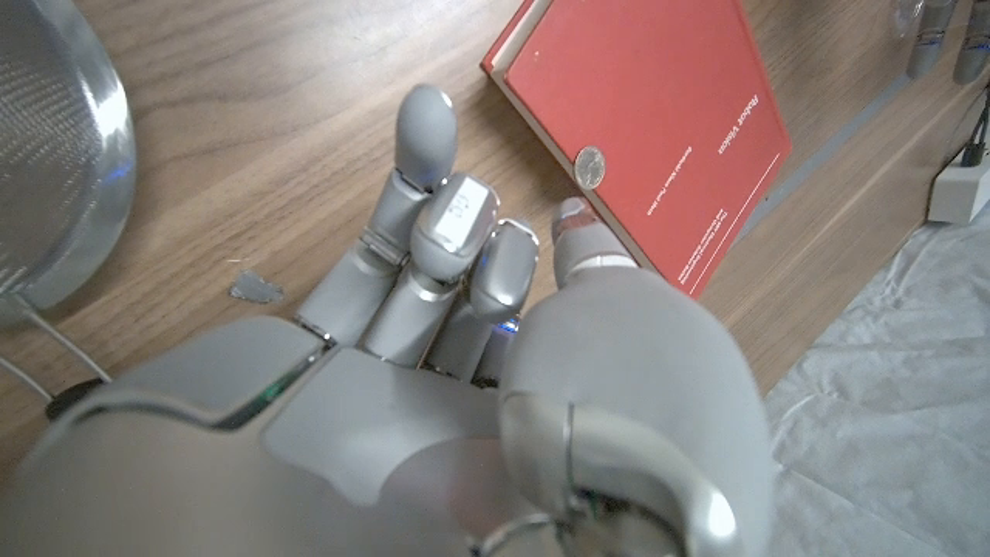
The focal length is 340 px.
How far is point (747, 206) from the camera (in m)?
0.29
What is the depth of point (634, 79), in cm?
20.9
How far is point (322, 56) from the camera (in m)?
0.17
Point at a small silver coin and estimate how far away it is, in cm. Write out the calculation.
Pixel: (590, 164)
Edge pixels: (580, 150), (598, 186)
Apparent size = sqrt((598 - 580)^2 + (186 - 150)^2) = 40 px
Actual size: about 2.4 cm
Depth = focal length * actual size / apparent size = 340 * 2.4 / 40 = 20.4 cm
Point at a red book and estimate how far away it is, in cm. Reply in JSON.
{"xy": [658, 116], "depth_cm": 22.4}
